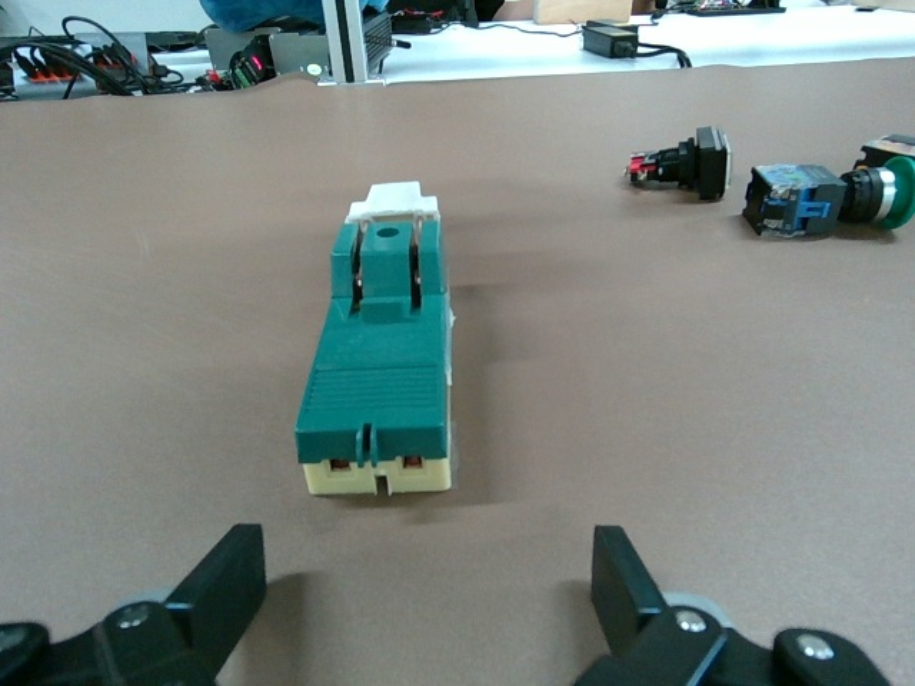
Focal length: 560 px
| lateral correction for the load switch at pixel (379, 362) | left |
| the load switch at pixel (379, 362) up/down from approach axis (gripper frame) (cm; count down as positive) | -6 |
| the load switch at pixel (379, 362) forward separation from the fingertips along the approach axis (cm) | 2 |
